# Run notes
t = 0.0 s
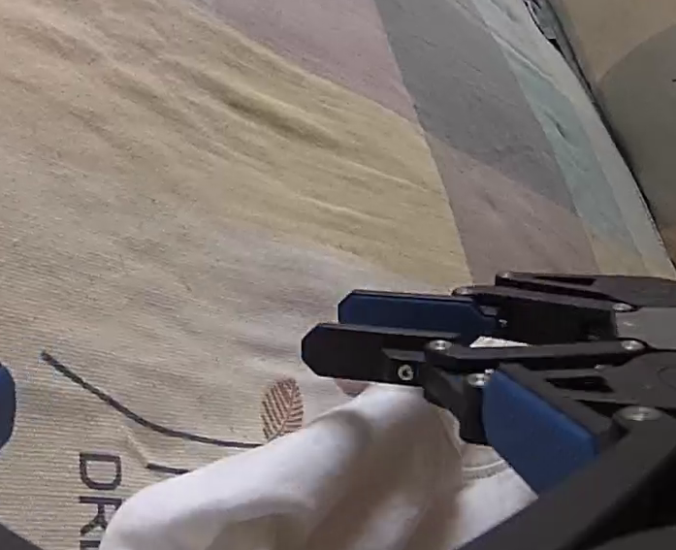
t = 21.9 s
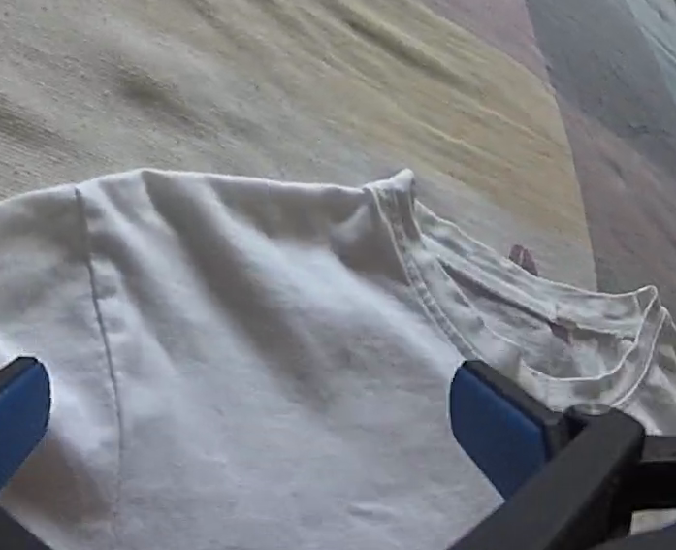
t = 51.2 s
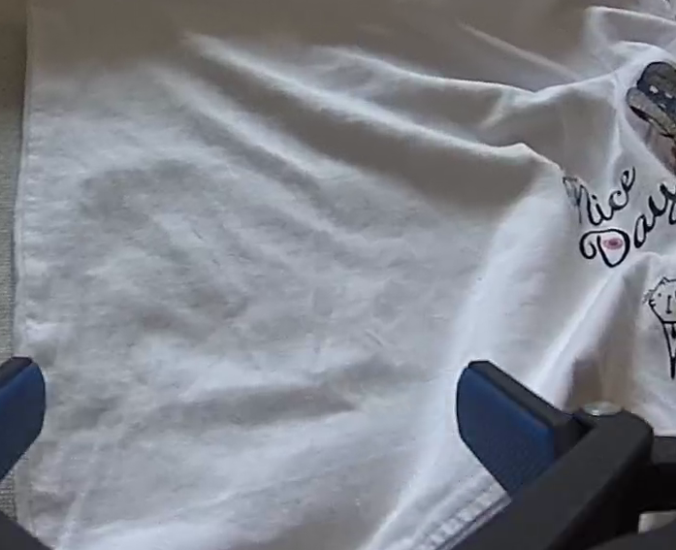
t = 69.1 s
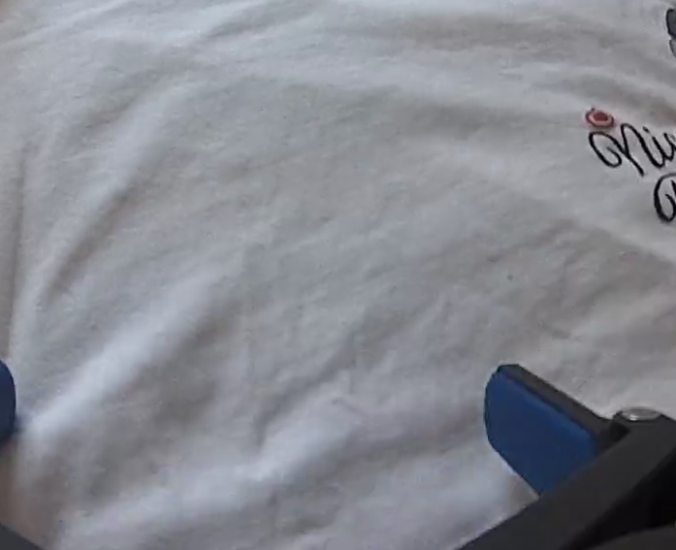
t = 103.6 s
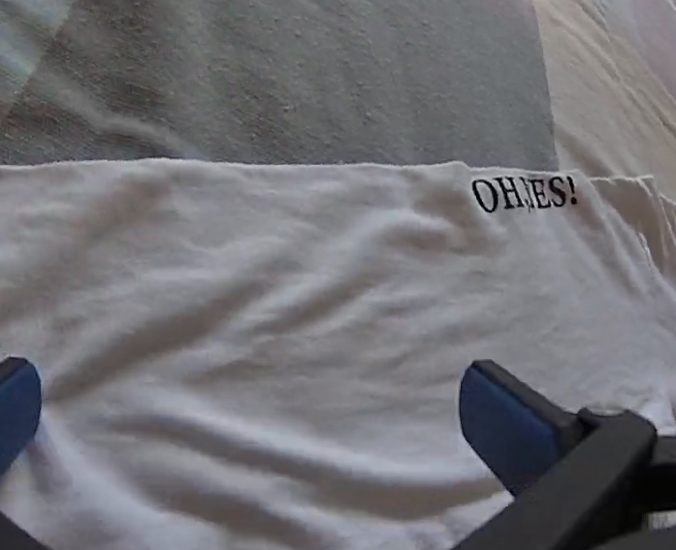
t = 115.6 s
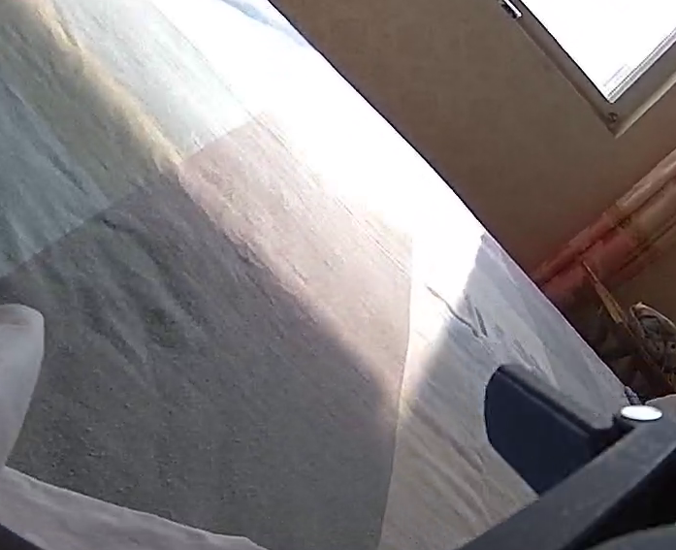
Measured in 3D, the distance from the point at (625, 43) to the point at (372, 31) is 94.3 cm.
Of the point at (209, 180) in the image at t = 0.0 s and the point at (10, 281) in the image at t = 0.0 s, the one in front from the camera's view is the point at (10, 281) in the image at t = 0.0 s.
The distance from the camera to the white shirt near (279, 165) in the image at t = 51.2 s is 27.9 cm.
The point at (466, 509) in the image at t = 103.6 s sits 22.0 cm from the camera.
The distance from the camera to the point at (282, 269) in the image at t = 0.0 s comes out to 29.9 cm.
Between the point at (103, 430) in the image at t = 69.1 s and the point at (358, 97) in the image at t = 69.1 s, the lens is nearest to the point at (103, 430) in the image at t = 69.1 s.
